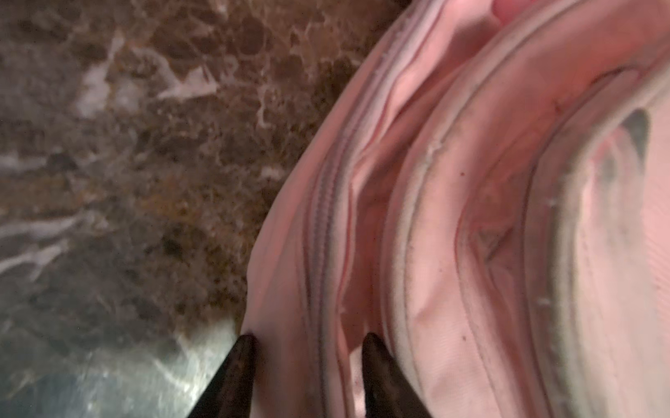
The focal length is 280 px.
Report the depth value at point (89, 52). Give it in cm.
Relative to the camera, point (89, 52) sits at a depth of 7.7 cm.
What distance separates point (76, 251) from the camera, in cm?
In camera coordinates, point (76, 251) has a depth of 8.3 cm.
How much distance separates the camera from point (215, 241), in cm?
Point (215, 241) lies at roughly 10.3 cm from the camera.
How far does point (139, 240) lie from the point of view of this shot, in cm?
Along the camera's viewing axis, point (139, 240) is 9.1 cm out.
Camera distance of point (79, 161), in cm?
From where the picture was taken, point (79, 161) is about 8.0 cm away.
